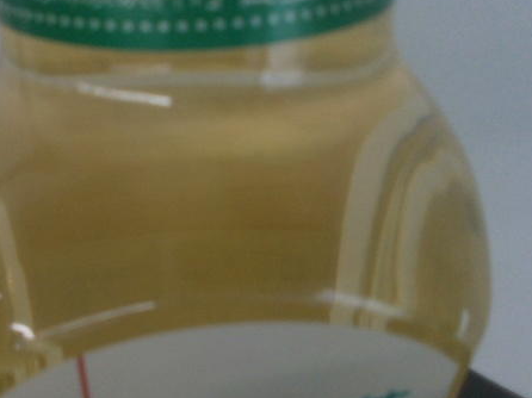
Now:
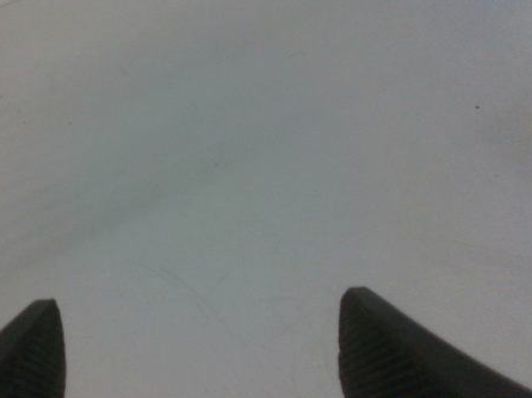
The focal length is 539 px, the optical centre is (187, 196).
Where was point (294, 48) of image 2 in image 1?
out of view
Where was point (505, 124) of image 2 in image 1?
out of view
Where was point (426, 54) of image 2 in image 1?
out of view
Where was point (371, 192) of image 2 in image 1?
out of view
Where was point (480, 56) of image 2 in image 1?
out of view
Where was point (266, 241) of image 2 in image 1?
out of view
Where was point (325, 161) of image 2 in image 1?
out of view
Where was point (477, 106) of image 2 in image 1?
out of view
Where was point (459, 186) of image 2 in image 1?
out of view
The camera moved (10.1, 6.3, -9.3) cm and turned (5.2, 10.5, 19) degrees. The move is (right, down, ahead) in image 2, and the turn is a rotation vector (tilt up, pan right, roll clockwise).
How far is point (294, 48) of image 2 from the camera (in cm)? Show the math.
Same point in image 1: out of view, so can't triangulate
Estimated depth ≈ 50.4 cm
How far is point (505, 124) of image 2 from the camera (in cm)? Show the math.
Same point in image 1: out of view, so can't triangulate
Estimated depth ≈ 43.2 cm
